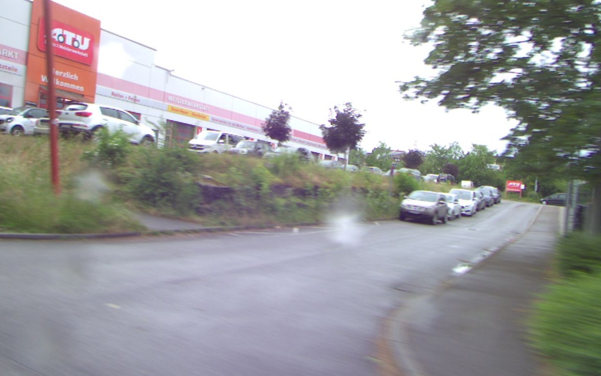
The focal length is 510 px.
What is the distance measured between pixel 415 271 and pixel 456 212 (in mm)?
23288

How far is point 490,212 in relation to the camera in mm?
40658

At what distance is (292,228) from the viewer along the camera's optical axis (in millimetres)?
15684

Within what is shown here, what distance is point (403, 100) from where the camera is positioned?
1362 centimetres

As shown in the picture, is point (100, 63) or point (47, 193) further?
point (100, 63)

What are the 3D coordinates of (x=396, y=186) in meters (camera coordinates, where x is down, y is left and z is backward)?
(-0.07, -5.64, -30.99)

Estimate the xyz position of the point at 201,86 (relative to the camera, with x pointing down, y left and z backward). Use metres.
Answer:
(-8.53, 8.72, -43.60)

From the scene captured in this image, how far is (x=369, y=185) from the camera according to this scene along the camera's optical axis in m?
25.5

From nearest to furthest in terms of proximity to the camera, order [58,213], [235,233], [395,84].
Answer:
[58,213]
[235,233]
[395,84]

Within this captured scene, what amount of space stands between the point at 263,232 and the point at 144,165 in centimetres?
445

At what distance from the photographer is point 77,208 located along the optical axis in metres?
8.98

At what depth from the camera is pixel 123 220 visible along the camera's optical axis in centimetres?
981

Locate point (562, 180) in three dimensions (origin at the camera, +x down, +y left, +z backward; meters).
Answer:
(-0.15, -5.17, -10.65)

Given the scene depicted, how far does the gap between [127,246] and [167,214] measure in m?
4.27

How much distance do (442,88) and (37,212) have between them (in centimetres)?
950

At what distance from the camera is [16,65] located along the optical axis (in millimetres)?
27807

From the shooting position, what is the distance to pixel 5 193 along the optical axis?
29.8 feet

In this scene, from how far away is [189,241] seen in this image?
1025 cm

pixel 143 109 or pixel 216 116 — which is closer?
pixel 143 109

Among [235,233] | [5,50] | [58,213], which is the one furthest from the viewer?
[5,50]

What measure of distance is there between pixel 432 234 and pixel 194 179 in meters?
10.2

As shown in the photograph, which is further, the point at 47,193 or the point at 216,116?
the point at 216,116

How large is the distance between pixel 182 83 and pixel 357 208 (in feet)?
79.9
